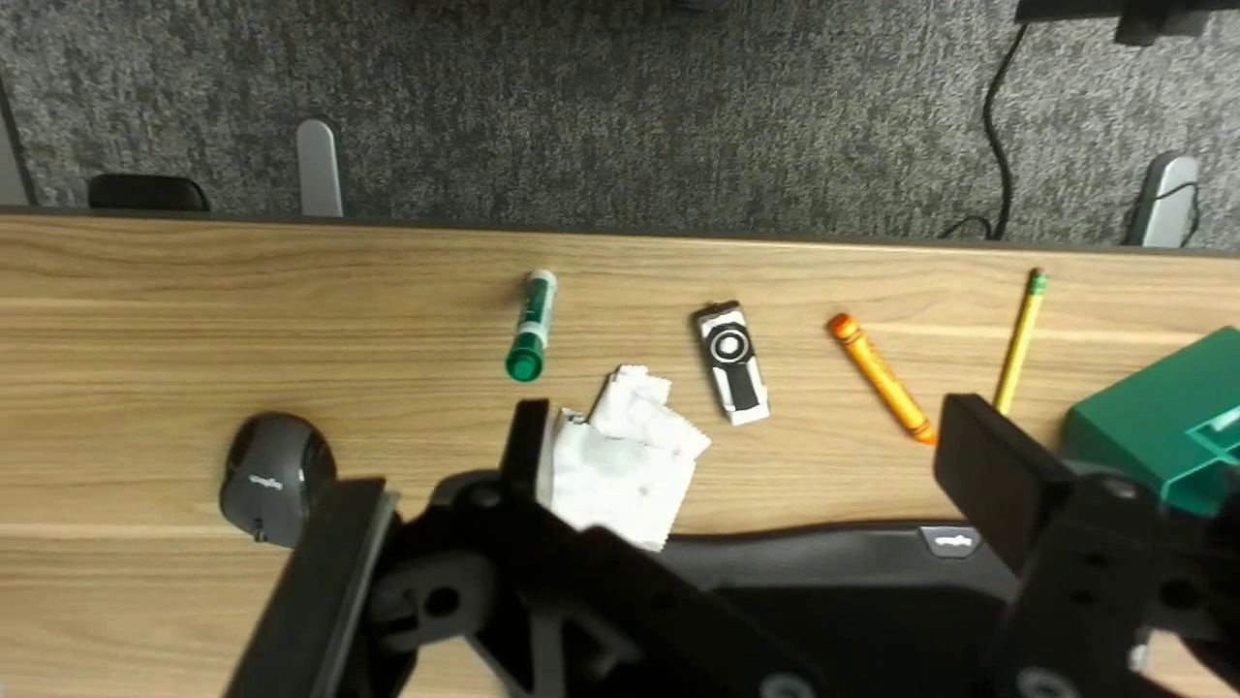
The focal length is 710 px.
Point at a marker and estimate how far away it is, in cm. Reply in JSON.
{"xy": [846, 331], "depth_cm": 43.5}
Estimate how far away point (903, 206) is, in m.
1.14
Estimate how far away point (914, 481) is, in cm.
49.9
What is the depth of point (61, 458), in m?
0.48
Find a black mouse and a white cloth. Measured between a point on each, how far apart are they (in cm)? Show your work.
Black mouse: pixel (282, 463), depth ≈ 44.9 cm
White cloth: pixel (626, 454), depth ≈ 48.1 cm
Gap in the image plane ≈ 21.7 cm
Depth gap = 48.1 - 44.9 = 3.2 cm
Total distance = √(gap in the image plane² + depth gap²) = √(21.7² + 3.2²) = 21.9 cm
